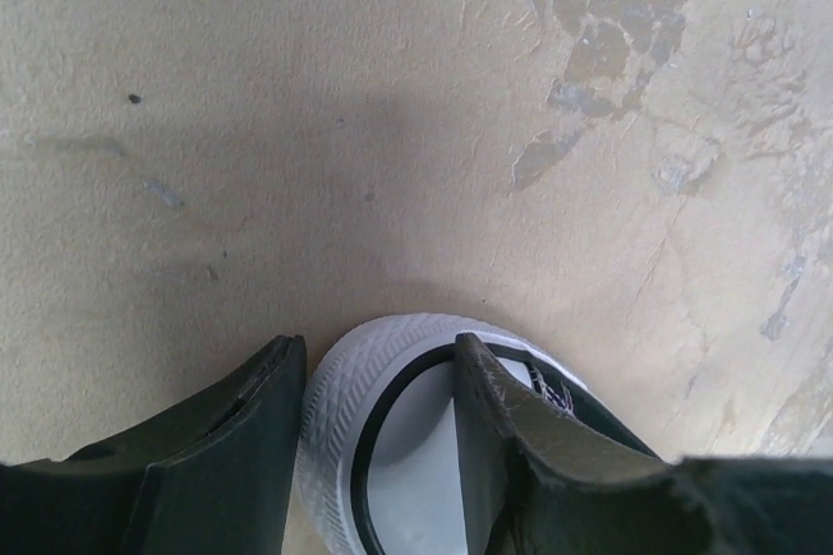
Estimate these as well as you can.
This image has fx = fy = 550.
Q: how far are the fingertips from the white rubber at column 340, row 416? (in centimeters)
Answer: 2.1
